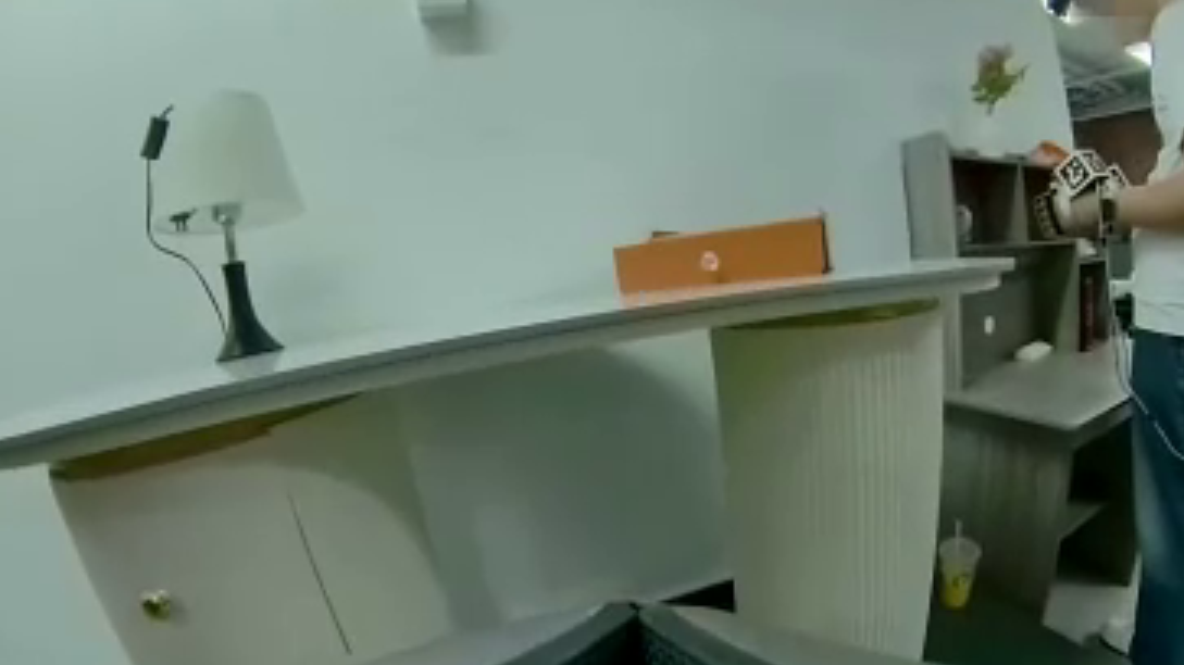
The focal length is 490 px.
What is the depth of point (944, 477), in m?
1.109
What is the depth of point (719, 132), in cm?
92.2
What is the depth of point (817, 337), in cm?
46.8
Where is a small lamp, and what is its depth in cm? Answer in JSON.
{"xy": [223, 174], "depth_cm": 50.1}
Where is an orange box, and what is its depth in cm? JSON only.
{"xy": [787, 249], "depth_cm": 51.3}
